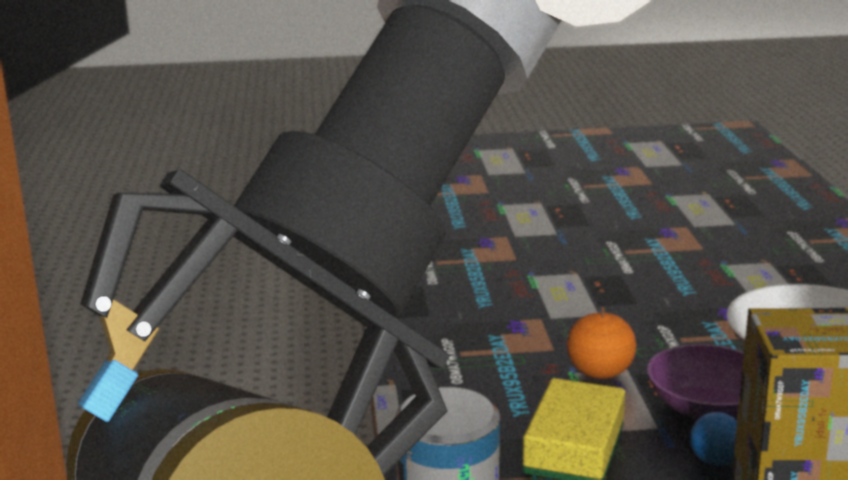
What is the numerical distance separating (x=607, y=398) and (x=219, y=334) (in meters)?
1.878

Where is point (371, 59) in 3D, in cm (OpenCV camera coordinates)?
(-1.8, -6.3, 42.0)

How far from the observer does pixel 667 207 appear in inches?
59.16

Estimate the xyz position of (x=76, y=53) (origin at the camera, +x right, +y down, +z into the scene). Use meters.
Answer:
(-1.477, -0.793, 5.111)

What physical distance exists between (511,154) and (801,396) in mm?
952

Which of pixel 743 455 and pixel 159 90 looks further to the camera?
pixel 159 90

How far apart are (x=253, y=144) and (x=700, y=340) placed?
9.960 ft

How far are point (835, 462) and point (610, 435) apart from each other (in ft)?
0.677

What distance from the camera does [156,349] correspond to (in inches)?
106.93

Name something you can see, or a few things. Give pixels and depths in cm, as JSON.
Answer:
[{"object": "ball", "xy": [714, 438], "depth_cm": 95.4}, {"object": "sponge", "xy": [574, 431], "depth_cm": 96.3}]

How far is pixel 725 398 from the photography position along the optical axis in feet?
3.498

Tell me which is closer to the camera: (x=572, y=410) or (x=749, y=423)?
(x=749, y=423)

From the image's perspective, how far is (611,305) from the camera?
49.25 inches

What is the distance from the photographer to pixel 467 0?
1.347ft

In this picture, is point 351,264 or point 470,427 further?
point 470,427

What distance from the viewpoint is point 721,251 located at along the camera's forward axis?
137.4cm

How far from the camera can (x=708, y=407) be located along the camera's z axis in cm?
100.4

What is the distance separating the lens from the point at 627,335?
108.8 cm
